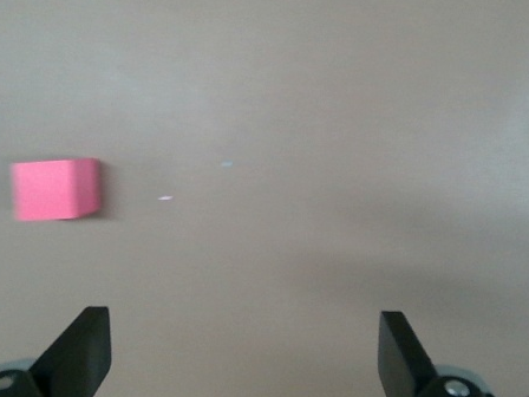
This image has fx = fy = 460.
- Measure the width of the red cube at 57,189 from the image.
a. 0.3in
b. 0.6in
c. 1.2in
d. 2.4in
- d. 2.4in
